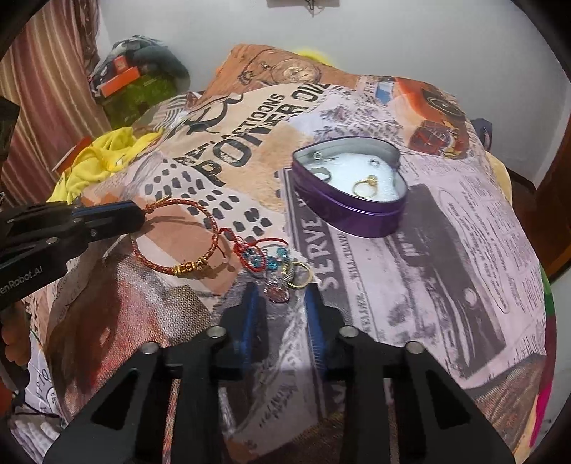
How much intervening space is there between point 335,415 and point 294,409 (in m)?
0.021

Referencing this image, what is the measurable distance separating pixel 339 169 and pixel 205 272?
0.135 meters

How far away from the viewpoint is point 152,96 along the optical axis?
113.2 cm

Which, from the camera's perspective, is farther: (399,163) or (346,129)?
(346,129)

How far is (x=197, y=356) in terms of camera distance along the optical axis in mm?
62

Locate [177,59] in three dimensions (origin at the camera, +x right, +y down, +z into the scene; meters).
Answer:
(-0.727, -1.275, 1.076)

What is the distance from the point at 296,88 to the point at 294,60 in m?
0.284

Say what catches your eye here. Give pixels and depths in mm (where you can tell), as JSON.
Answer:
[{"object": "silver ring", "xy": [323, 175]}, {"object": "small stone", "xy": [364, 186], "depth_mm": 162}]

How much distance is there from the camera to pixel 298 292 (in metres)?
0.133

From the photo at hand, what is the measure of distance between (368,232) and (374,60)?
1.334 metres

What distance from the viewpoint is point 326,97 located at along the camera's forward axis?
28.0 cm

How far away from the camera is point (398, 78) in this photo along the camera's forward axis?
518 millimetres

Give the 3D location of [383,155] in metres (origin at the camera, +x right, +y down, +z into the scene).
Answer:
(0.100, -0.077, 0.182)

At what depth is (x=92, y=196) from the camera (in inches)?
6.06

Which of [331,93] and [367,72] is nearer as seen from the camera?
[331,93]

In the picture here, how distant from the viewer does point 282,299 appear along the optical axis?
5.14 inches

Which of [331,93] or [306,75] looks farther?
[306,75]

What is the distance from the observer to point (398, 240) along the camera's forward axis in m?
0.147
